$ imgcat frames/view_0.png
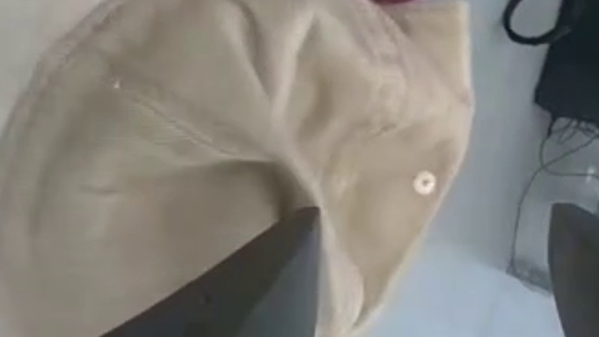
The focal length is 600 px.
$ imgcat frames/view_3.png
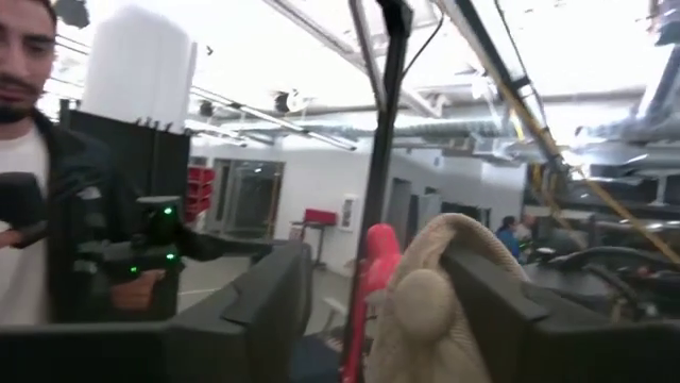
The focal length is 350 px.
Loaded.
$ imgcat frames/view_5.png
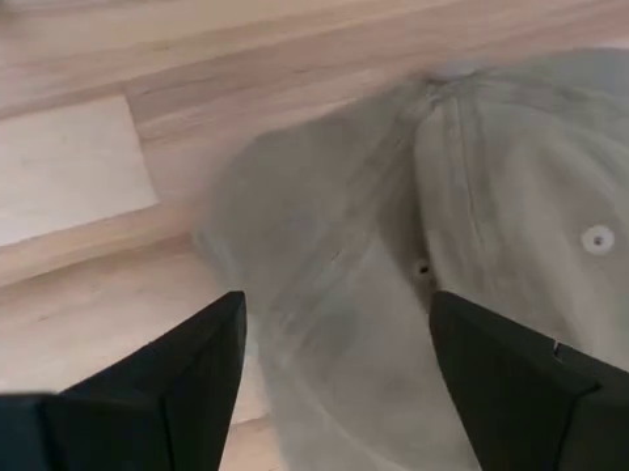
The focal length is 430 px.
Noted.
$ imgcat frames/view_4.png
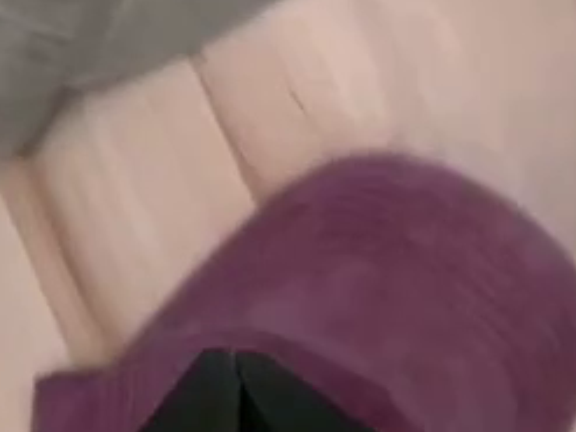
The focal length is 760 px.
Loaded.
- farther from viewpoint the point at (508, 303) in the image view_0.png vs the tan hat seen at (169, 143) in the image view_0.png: the point at (508, 303) in the image view_0.png
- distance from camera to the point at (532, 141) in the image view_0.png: 236 centimeters
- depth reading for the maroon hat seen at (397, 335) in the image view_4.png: 25 centimeters
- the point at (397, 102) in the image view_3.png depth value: 76 centimeters
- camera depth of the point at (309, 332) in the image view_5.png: 12 centimeters
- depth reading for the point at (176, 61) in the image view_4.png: 30 centimeters
